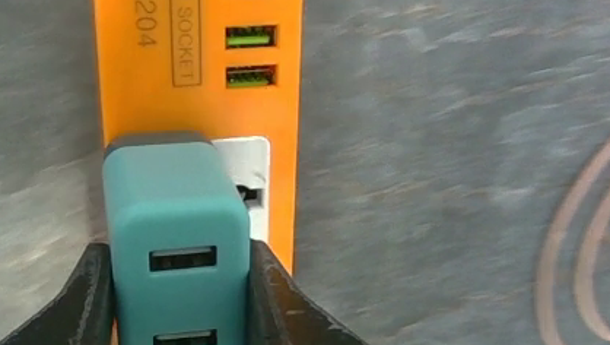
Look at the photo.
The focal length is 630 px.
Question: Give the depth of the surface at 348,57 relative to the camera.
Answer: Roughly 18.6 cm.

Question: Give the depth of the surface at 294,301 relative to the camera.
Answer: 10.7 cm or so.

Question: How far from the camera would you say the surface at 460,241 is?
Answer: Looks like 23.1 cm.

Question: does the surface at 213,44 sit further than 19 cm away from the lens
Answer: no

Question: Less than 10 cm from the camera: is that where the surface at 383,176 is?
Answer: no

